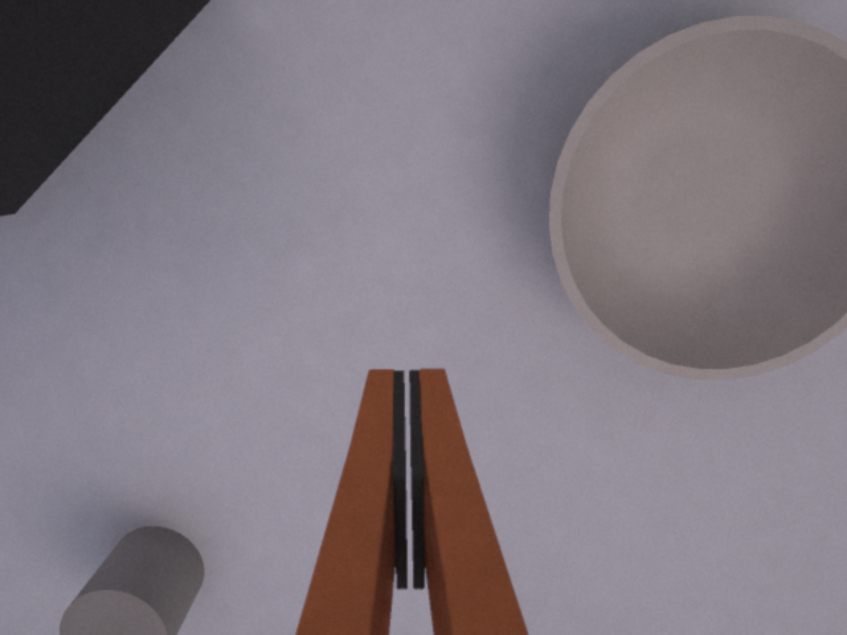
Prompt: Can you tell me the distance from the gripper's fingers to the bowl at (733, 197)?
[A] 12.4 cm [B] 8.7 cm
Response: A

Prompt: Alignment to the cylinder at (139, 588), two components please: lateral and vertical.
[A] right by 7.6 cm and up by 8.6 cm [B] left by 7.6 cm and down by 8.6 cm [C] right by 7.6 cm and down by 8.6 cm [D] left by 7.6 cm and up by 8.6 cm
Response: B

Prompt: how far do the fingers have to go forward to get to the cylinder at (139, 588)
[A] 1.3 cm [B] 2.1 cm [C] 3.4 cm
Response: C

